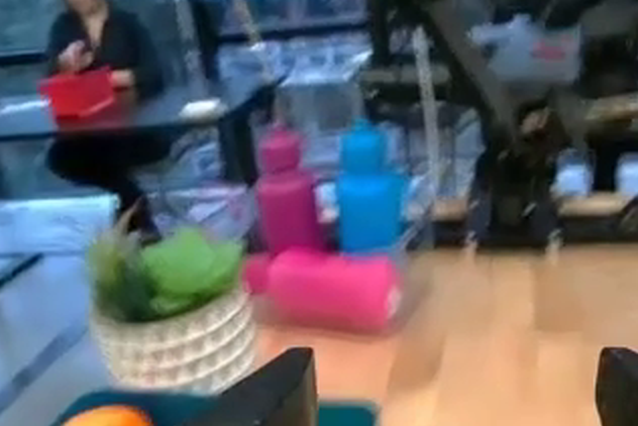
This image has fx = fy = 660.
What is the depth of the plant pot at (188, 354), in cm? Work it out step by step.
True span: about 12.1 cm
Edges: (106, 359), (256, 336)
Span in the image = sqrt((256 - 106)^2 + (359 - 336)^2) = 152 px
Distance from the camera = focal length * true span / span in the image = 660 * 12.1 / 152 = 52.5 cm
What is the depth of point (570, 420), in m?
0.494
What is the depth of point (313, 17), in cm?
264.1
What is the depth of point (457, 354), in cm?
57.7
